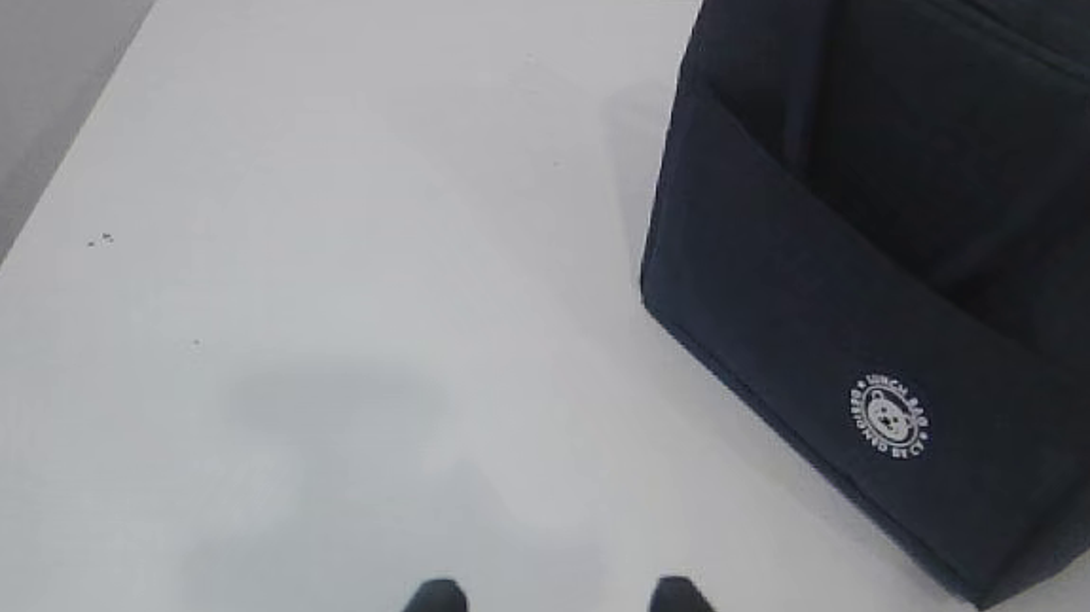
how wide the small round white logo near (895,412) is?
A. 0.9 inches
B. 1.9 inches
A
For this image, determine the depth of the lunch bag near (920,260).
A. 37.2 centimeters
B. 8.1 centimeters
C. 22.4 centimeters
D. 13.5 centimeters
C
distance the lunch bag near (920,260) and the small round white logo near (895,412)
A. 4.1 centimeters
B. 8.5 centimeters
A
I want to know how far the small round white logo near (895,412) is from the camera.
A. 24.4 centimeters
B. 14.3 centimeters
A
